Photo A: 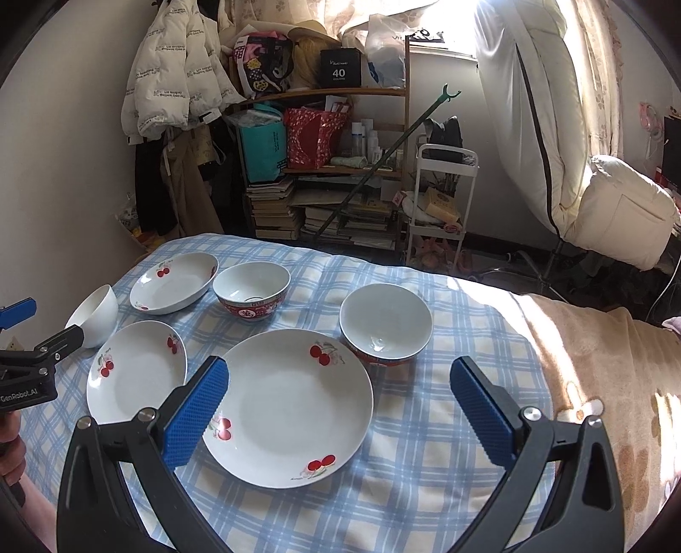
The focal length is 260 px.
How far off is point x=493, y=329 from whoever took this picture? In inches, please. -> 13.1 inches
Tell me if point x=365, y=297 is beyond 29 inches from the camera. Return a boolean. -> false
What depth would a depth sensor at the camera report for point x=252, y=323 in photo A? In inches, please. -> 14.0 inches
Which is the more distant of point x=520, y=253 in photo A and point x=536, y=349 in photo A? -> point x=520, y=253 in photo A
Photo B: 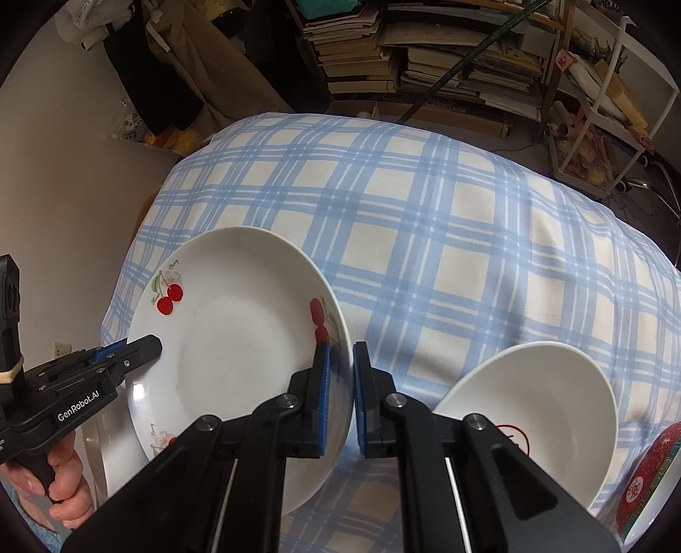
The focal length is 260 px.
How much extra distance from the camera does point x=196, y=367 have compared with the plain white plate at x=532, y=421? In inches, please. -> 2.5 inches
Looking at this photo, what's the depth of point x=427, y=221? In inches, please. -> 6.0 inches
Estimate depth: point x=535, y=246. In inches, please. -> 5.1 inches
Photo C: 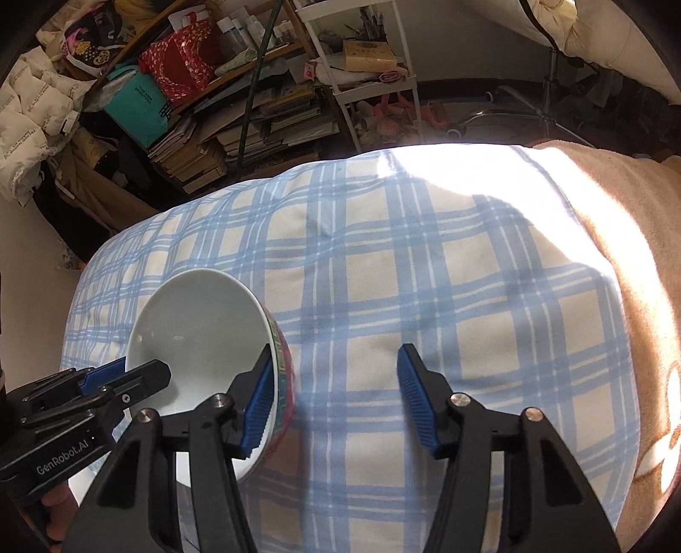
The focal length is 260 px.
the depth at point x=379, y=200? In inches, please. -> 6.7 inches
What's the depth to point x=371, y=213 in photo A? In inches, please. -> 41.2 inches
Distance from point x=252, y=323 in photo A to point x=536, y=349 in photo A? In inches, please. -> 16.4 inches
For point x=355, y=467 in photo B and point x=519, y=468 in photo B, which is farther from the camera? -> point x=355, y=467 in photo B
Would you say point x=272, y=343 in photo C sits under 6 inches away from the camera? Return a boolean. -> true
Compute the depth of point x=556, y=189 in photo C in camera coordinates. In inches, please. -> 5.2 inches
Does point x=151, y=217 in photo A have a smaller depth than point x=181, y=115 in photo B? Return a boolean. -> false
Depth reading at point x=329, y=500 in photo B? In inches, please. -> 4.7 inches
